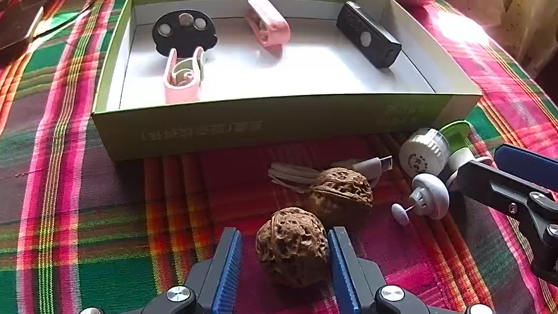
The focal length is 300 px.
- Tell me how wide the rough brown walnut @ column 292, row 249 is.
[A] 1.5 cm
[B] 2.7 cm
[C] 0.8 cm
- [B]
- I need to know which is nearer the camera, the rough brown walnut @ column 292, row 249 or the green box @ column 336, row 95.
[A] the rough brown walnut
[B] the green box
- [A]
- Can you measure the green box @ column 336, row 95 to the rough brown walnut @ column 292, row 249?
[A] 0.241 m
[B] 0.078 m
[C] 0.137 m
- [B]
